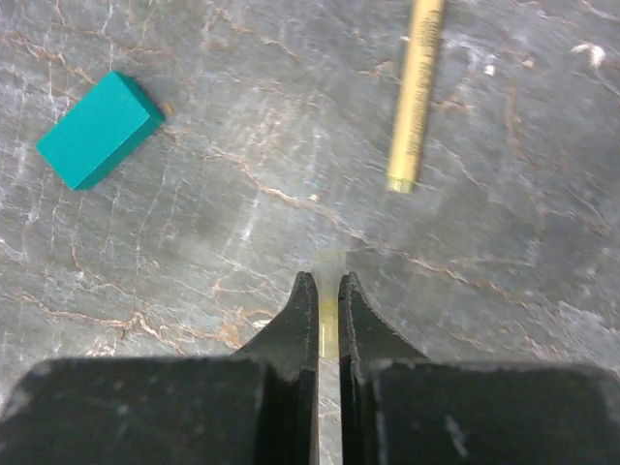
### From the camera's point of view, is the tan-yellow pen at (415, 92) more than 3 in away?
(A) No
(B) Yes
B

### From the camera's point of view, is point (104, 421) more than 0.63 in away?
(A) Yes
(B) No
A

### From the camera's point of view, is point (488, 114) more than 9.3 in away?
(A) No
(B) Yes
A

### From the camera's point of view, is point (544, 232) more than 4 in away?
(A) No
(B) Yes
B

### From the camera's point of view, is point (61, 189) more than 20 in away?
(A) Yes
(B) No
B

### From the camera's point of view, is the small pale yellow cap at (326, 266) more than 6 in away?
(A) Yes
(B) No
A

